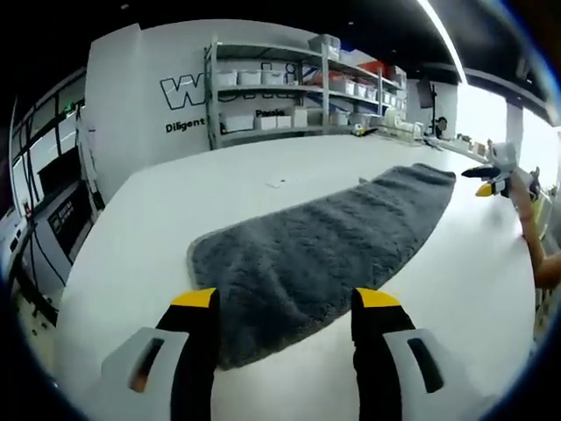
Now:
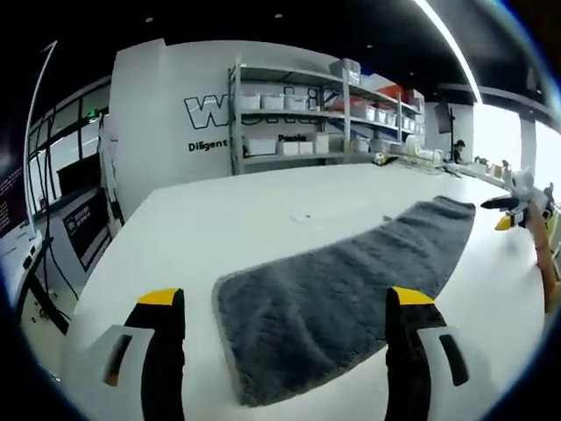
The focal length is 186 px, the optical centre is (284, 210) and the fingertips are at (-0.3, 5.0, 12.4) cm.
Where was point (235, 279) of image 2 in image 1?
[208, 240]
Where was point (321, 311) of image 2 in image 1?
[295, 267]
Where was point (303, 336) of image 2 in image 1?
[276, 290]
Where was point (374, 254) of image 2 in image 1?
[349, 212]
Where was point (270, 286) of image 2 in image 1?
[244, 244]
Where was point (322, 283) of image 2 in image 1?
[295, 239]
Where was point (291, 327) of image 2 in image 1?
[263, 280]
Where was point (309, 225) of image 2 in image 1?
[284, 189]
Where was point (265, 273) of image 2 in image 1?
[238, 232]
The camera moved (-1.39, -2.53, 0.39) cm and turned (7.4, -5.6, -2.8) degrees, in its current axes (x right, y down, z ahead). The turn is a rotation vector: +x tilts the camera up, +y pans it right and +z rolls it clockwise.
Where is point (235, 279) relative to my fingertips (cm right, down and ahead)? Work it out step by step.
Match in image 1: (208, 240)
Lens distortion: too large to triangulate
Depth: about 22.2 cm
Right of the camera: about -6.3 cm
Down from the camera: about 9.0 cm
Offset = (right, down, depth) - fingertips = (-6.3, 9.0, 22.2) - (-0.3, 5.0, 12.4) = (-6.0, 4.0, 9.8) cm
Would closing now pinch that exact spot? no
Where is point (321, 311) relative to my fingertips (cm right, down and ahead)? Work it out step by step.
Match in image 1: (295, 267)
Lens distortion: too large to triangulate
Depth: about 17.0 cm
Right of the camera: about 3.8 cm
Down from the camera: about 10.5 cm
Offset = (right, down, depth) - fingertips = (3.8, 10.5, 17.0) - (-0.3, 5.0, 12.4) = (4.1, 5.5, 4.6) cm
Would closing now pinch that exact spot? no
